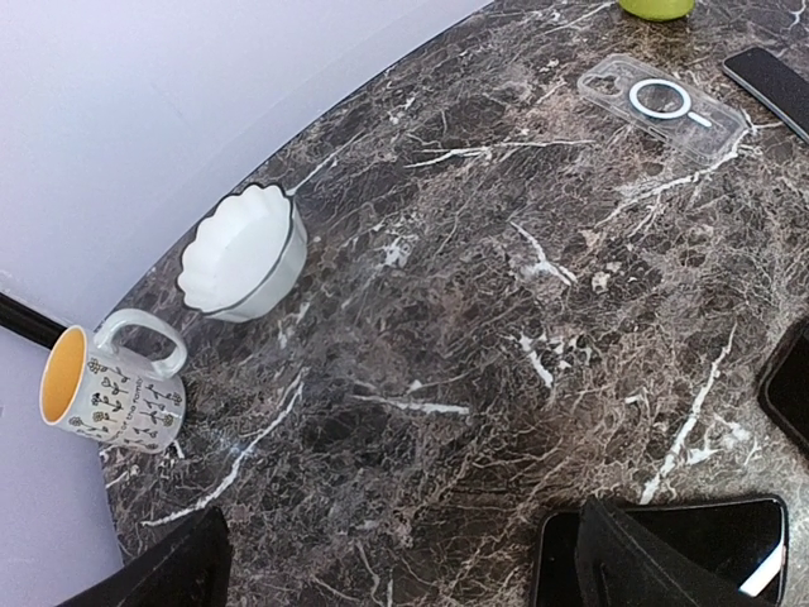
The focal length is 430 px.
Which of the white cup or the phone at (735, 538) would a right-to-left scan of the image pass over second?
The white cup.

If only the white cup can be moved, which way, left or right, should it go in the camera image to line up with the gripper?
Right.

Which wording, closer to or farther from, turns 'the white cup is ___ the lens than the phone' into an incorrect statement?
Closer to.

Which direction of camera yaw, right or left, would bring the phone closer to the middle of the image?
Right.

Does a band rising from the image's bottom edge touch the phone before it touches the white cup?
Yes.

